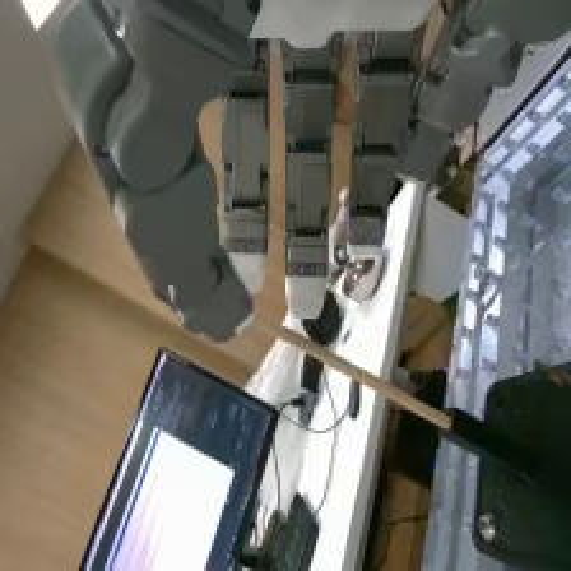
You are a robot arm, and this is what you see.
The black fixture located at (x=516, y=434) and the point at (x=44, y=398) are 275.8 cm apart.
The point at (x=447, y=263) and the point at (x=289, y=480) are 54.5 cm apart.
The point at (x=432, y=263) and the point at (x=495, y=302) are 44.2 cm apart.
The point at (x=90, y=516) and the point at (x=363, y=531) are 228.2 cm apart.
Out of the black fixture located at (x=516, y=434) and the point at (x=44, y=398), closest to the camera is the black fixture located at (x=516, y=434).
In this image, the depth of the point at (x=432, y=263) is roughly 66.8 cm.
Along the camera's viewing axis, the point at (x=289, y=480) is 87.9 cm out.
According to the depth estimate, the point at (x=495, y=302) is 24.6 cm from the camera.
